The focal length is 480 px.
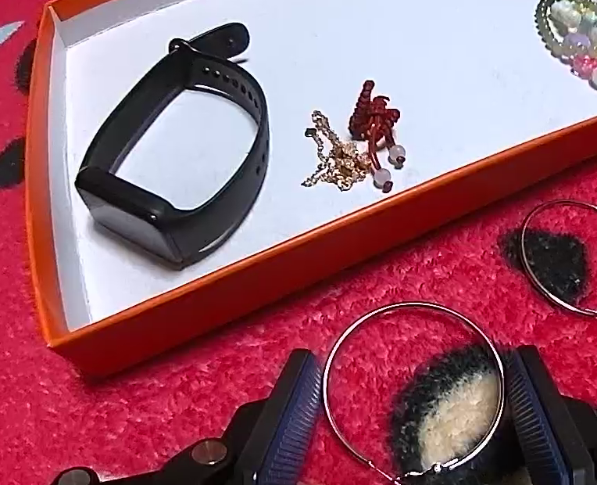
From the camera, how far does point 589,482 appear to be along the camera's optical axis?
0.062m

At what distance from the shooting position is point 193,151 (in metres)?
0.179

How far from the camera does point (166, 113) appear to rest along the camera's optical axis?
0.627ft

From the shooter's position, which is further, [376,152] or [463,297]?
[376,152]

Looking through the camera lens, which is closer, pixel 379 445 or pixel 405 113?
pixel 379 445

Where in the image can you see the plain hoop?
(496, 362)

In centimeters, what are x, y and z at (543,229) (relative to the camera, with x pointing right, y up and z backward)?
(8.3, 0.4, -14.9)

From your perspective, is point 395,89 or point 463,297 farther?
point 395,89

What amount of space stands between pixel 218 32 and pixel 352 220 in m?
0.114

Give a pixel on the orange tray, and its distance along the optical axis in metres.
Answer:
(46, 174), 0.159 metres

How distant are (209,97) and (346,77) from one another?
0.190ft

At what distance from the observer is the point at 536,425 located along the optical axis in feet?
0.281

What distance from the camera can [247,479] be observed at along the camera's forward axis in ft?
0.255

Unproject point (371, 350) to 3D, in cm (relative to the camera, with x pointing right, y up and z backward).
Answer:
(2.0, -3.1, -13.4)

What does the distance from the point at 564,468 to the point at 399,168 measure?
118mm

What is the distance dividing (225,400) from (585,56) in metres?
0.208

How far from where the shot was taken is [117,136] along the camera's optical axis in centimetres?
17.0

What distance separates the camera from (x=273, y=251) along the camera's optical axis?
0.392 feet

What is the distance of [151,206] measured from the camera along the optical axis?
0.136 metres
